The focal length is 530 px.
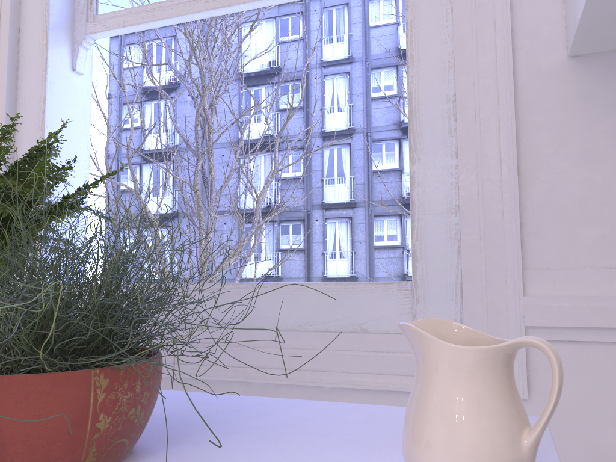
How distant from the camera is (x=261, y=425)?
2.32ft

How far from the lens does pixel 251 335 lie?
47.3 inches

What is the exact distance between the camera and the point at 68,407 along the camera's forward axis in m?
0.50

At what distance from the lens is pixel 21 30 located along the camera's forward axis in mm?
1569

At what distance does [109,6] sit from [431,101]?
1057 millimetres

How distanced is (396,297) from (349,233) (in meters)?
3.48

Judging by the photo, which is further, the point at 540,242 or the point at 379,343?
the point at 379,343

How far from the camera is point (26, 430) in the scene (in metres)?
0.48

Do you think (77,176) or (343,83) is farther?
(343,83)

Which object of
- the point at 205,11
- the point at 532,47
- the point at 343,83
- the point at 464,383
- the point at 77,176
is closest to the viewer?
the point at 464,383

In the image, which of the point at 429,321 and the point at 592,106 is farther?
the point at 592,106

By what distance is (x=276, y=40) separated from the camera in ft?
16.4

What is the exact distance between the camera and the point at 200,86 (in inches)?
121

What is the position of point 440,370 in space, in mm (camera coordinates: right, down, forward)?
(113, 119, 456)

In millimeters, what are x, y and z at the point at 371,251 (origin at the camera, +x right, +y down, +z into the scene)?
(539, 171, 4531)

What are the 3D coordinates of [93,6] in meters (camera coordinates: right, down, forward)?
(-0.65, -0.68, 1.62)

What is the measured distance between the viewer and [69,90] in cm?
160

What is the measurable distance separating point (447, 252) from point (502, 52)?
41 centimetres

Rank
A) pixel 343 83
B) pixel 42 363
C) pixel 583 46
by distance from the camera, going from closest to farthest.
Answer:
pixel 42 363, pixel 583 46, pixel 343 83

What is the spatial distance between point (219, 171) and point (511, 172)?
4267 millimetres

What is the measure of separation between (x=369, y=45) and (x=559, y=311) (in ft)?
13.5

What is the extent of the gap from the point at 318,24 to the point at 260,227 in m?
2.38

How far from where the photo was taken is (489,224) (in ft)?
3.43
